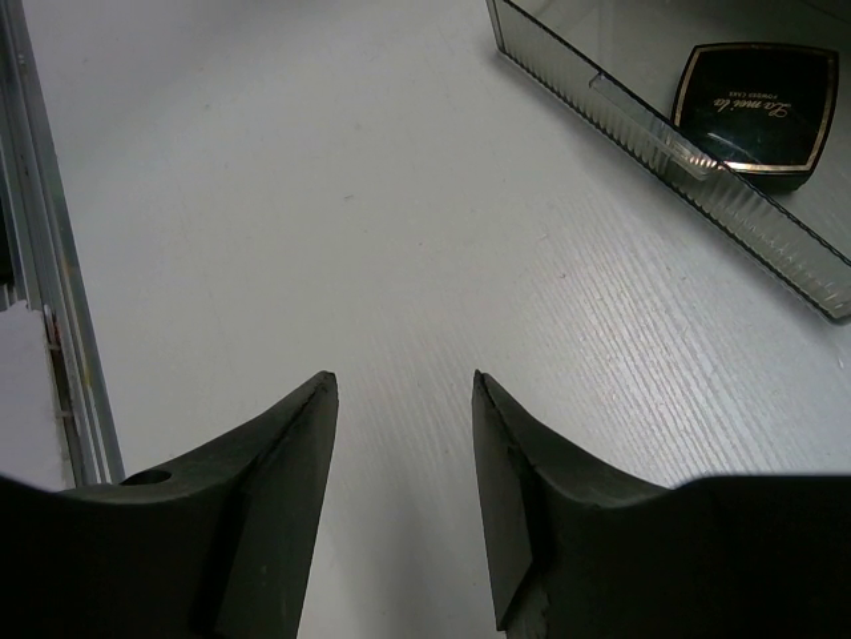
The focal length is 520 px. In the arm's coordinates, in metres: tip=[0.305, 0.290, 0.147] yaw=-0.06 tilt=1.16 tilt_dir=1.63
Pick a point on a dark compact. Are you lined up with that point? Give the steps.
Dark compact: at (754, 103)
Spot straight below the gripper: (478, 422)
Gap right in the image: about 0.139 m
Gap up in the image: about 0.142 m
Image right, in the arm's axes = (cos(yaw), sin(yaw)) = (cos(-0.06), sin(-0.06)) = (0.998, -0.060)
Image up, in the arm's axes = (-sin(yaw), cos(yaw)) = (0.060, 0.998)
Move = gap right * image right + gap up * image up = 0.139 * (0.998, -0.060) + 0.142 * (0.060, 0.998) = (0.147, 0.133) m
Target = tip + move = (0.305, 0.290) + (0.147, 0.133) = (0.452, 0.423) m
Distance to move = sqrt(0.147^2 + 0.133^2) = 0.198 m
Lined up (within 0.02 m)? 0.198 >= 0.02, so no
